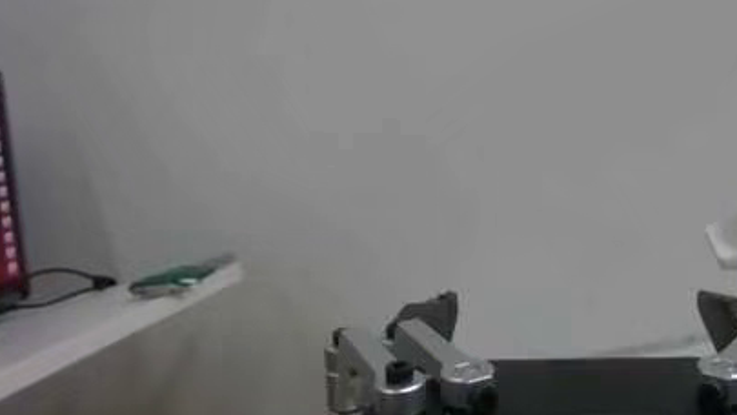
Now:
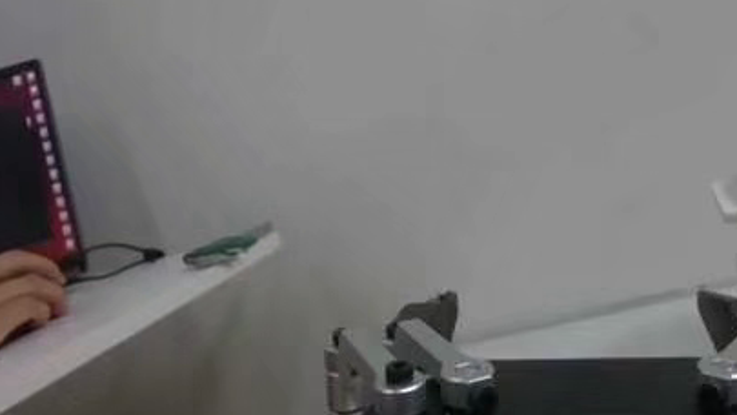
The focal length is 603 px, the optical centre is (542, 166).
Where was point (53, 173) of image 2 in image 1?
[2, 191]
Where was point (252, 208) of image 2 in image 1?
[217, 235]
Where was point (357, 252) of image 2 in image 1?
[326, 286]
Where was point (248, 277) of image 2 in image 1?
[203, 308]
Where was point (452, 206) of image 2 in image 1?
[429, 242]
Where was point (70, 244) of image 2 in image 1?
[12, 268]
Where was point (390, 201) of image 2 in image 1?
[364, 233]
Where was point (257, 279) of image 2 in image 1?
[217, 312]
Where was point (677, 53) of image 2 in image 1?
[670, 91]
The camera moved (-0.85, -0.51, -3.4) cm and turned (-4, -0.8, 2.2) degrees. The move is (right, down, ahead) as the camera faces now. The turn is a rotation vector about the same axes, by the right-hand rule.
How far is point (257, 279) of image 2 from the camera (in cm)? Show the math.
Match in image 1: (217, 312)
Lens distortion: small
Without the rotation = (217, 312) rotated by (4, 0.8, -2.2) degrees = (237, 279)
Disparity in x = 237 - 257 = -20 px
Pixels from centre = 237 - 542 = -305 px
Depth = (focal length · move right - pixels from centre · move ahead) / disparity = (603 · (-0.85) - (-305) · (-3.4)) / (-20) = (-512.55 - 1037) / (-20) = -1549.55 / (-20) = 77.5 cm
